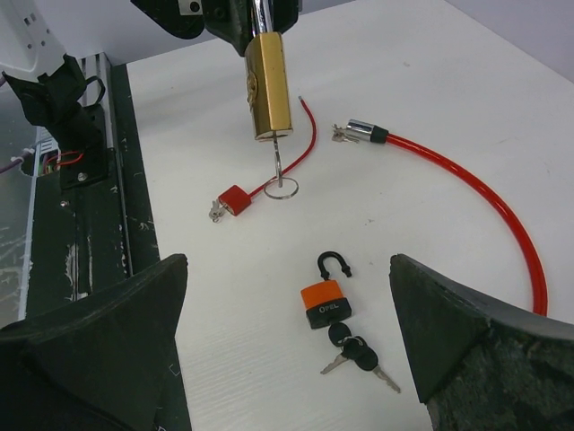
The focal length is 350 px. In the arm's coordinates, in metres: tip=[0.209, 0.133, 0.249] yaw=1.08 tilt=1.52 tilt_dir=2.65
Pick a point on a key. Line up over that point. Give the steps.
Key: pixel (368, 361)
Spot straight below the gripper: (311, 385)
Gap right in the image ~ 0.056 m
Gap up in the image ~ 0.019 m
Image right, in the arm's axes = (cos(yaw), sin(yaw)) = (cos(1.08), sin(1.08)) = (0.471, 0.882)
Image up, in the arm's axes = (-sin(yaw), cos(yaw)) = (-0.882, 0.471)
Move = gap right * image right + gap up * image up = 0.056 * (0.471, 0.882) + 0.019 * (-0.882, 0.471) = (0.010, 0.058) m
Goal = tip + move = (0.209, 0.133) + (0.010, 0.058) = (0.219, 0.191) m
Length of the move = sqrt(0.010**2 + 0.058**2) = 0.059 m
Lined up already (within 0.02 m)? 0.059 >= 0.02, so no
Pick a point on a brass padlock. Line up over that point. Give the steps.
Brass padlock: pixel (267, 92)
Spot straight below the gripper: (311, 385)
Gap right in the image ~ -0.005 m
Gap up in the image ~ 0.053 m
Image right, in the arm's axes = (cos(yaw), sin(yaw)) = (cos(1.08), sin(1.08)) = (0.471, 0.882)
Image up, in the arm's axes = (-sin(yaw), cos(yaw)) = (-0.882, 0.471)
Move = gap right * image right + gap up * image up = -0.005 * (0.471, 0.882) + 0.053 * (-0.882, 0.471) = (-0.049, 0.021) m
Goal = tip + move = (0.209, 0.133) + (-0.049, 0.021) = (0.160, 0.154) m
Length of the move = sqrt((-0.049)**2 + 0.021**2) = 0.053 m
Lined up already (within 0.02 m)? 0.053 >= 0.02, so no
